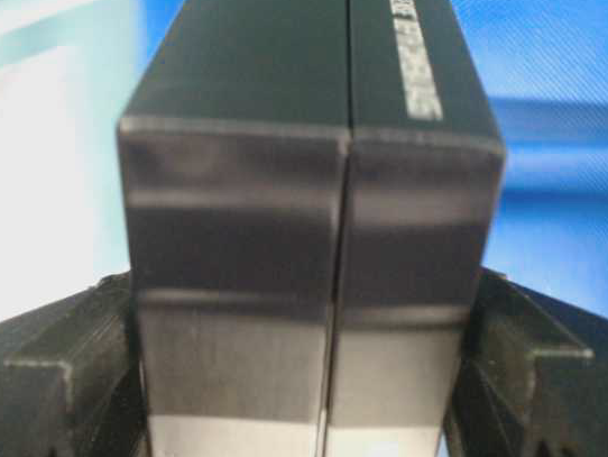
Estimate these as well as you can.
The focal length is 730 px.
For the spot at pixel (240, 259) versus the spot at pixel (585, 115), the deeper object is the spot at pixel (585, 115).
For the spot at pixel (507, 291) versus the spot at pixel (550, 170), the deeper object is the spot at pixel (550, 170).
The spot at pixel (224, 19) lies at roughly 12.3 centimetres from the camera.
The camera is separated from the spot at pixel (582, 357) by 9.0 centimetres.
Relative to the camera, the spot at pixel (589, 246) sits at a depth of 25.9 centimetres.
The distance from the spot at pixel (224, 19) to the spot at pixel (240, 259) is 4.3 centimetres.
